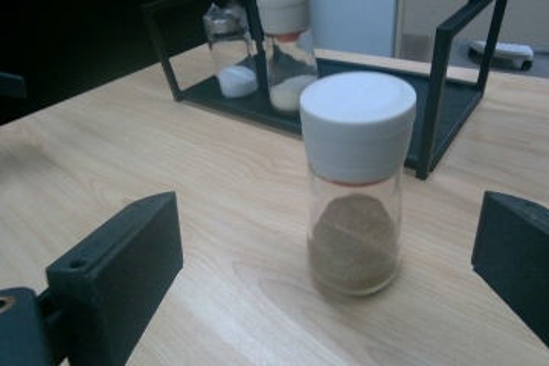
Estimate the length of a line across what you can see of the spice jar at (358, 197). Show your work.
Real size ≈ 14.3 cm
Endpoints: (358, 72), (358, 295)
Size in pixels = 295 - 72 = 223 px
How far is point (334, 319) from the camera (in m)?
0.223
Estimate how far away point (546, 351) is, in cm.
19.6
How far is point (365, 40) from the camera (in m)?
1.891
